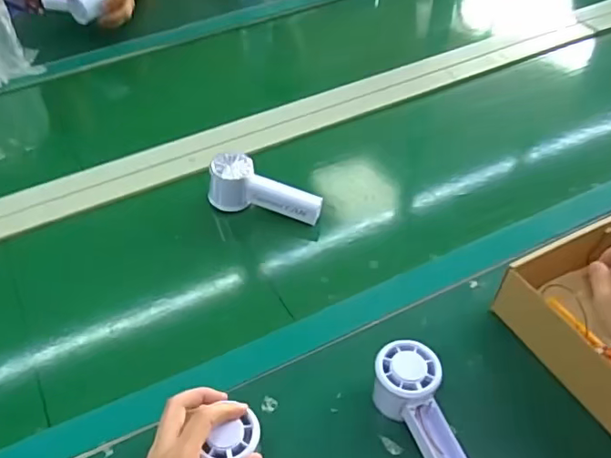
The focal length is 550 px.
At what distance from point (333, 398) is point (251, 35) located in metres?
1.102

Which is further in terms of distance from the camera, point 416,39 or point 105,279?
point 416,39

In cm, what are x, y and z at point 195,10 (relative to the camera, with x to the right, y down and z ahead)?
(-28.1, -53.8, 138.6)

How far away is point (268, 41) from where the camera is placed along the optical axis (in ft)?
4.760

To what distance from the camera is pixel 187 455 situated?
400 millimetres

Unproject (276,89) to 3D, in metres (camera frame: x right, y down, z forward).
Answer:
(-0.088, -0.381, 1.546)

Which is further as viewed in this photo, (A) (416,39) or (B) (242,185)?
(A) (416,39)

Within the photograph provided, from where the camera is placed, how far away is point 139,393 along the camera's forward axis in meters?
0.564

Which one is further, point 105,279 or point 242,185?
point 105,279

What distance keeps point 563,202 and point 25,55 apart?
0.962 m

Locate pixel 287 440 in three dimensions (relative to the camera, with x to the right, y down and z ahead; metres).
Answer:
(-0.019, 0.207, 0.517)

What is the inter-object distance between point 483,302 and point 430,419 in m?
0.189

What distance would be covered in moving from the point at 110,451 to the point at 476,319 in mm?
414

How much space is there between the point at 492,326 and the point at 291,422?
25.2 cm

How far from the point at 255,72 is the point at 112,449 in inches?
46.61

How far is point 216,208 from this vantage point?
2.437 ft

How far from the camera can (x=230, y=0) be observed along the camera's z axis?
1390 millimetres

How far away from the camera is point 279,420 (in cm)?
53.6

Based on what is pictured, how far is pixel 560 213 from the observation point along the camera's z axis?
0.753m

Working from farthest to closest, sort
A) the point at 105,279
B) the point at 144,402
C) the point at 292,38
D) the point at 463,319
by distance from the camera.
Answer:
the point at 292,38, the point at 105,279, the point at 463,319, the point at 144,402

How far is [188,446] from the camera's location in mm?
403

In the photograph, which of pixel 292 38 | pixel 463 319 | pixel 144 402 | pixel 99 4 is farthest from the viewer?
pixel 292 38

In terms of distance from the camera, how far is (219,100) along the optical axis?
4.881 feet
